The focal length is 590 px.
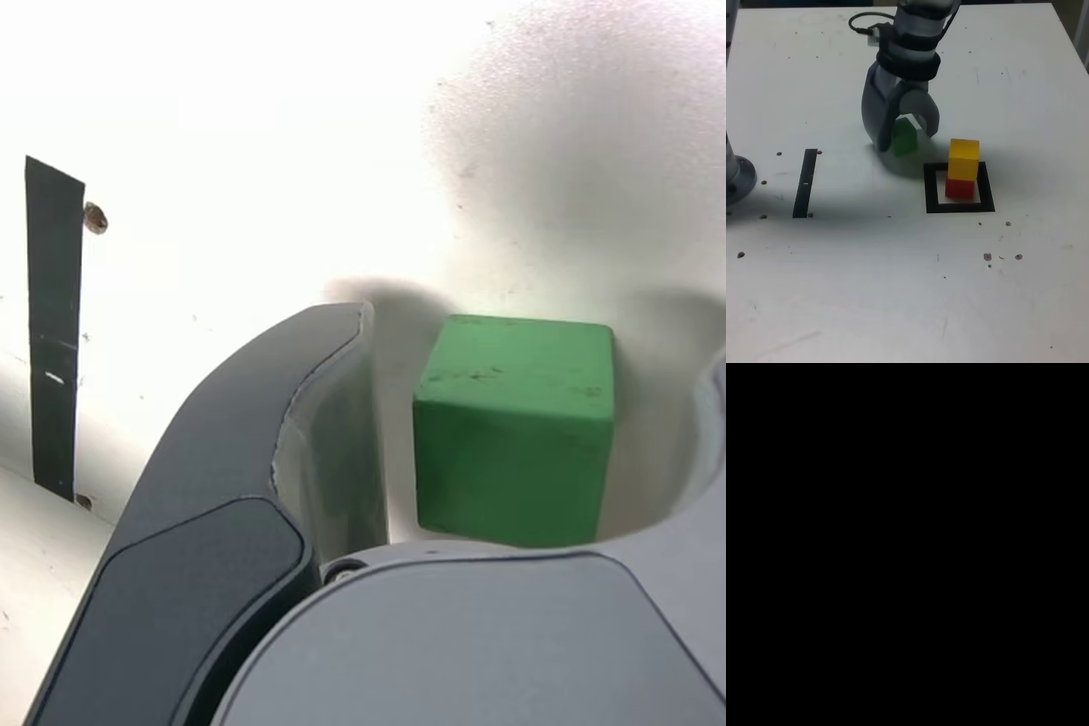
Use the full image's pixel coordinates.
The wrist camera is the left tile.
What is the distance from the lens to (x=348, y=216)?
0.492ft

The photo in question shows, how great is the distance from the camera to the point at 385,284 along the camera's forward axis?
0.515ft

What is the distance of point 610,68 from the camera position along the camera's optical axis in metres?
0.117

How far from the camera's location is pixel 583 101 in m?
0.121

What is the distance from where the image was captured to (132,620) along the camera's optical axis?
0.209 feet

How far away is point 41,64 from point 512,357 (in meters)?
0.143

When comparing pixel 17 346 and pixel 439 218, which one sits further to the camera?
pixel 17 346

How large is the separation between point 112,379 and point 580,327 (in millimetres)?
156

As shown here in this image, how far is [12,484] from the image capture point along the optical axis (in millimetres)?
265

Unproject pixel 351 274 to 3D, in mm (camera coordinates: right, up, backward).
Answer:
(-3, 24, -158)

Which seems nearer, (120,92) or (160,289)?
(120,92)

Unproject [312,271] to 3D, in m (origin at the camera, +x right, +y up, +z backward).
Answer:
(-0.014, 0.025, -0.162)

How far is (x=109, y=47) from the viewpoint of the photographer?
0.480ft

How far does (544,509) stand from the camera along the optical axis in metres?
0.126

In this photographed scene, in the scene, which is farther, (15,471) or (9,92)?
(15,471)

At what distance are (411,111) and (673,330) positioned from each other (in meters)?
0.080

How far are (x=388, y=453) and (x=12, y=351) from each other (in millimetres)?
144
